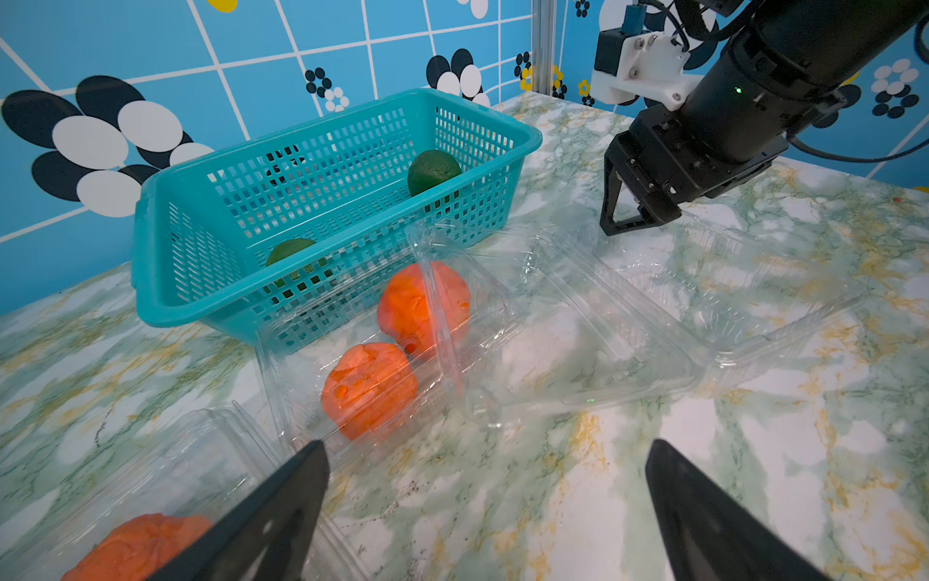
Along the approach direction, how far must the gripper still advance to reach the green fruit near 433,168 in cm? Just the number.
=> 32.5
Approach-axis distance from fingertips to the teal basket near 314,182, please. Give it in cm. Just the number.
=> 38.1
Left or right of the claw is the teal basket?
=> left
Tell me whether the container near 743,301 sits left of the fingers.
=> No.
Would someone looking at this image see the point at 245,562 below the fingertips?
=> Yes.
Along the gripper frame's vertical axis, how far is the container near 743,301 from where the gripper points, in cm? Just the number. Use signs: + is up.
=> -7.2
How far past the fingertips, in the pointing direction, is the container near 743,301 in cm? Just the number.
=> 19.7
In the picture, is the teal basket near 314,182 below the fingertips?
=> No.
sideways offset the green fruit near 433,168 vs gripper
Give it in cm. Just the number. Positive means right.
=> -5.4
